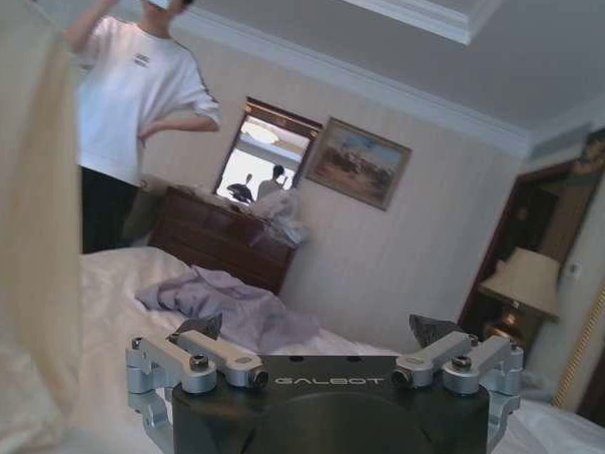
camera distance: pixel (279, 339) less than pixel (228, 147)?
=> yep
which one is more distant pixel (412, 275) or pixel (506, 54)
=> pixel (412, 275)
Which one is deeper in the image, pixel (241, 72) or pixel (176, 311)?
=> pixel (241, 72)
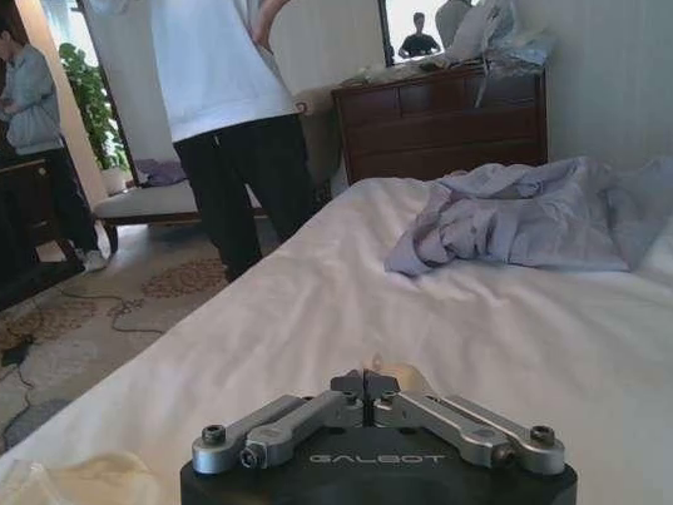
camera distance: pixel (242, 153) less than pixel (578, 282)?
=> nope
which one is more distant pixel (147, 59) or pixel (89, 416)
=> pixel (147, 59)
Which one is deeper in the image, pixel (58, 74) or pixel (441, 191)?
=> pixel (58, 74)
